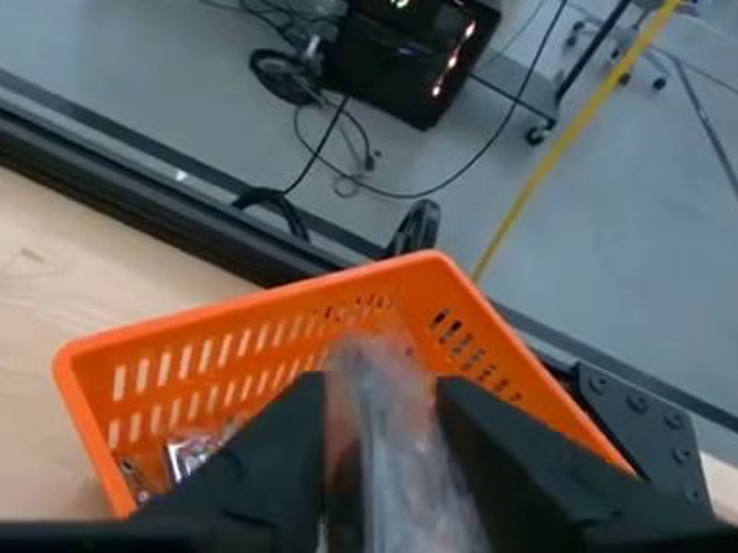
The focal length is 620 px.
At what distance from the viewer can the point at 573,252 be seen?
219.1cm

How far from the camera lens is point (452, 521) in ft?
0.28

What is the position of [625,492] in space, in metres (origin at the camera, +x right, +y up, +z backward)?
(0.026, -0.022, -0.066)

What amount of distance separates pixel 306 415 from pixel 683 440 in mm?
262

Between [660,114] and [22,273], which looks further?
[660,114]

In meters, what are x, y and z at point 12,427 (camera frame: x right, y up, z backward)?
(-0.116, -0.049, -0.190)

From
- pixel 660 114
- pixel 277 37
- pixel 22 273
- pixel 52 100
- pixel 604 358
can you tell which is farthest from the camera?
pixel 660 114

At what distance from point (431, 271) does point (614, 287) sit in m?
2.04

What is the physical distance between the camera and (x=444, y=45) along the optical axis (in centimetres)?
219.0

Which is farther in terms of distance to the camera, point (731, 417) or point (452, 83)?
point (452, 83)

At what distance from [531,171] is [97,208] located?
7.716ft

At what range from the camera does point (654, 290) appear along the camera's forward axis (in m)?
2.23

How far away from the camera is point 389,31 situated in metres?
2.19

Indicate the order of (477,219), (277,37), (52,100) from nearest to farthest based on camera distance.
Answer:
1. (52,100)
2. (477,219)
3. (277,37)

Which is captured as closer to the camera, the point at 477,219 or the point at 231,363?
the point at 231,363

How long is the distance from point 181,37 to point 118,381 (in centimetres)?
224.4

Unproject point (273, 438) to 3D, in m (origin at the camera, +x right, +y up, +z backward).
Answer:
(-0.012, -0.020, -0.076)

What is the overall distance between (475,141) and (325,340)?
2.34 metres

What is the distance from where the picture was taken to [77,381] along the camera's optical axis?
0.15 meters

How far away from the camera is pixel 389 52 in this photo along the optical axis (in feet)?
7.34

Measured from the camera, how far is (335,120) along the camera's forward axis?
2.16 m

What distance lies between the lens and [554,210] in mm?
2342

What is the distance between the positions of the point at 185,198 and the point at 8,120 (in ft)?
0.28
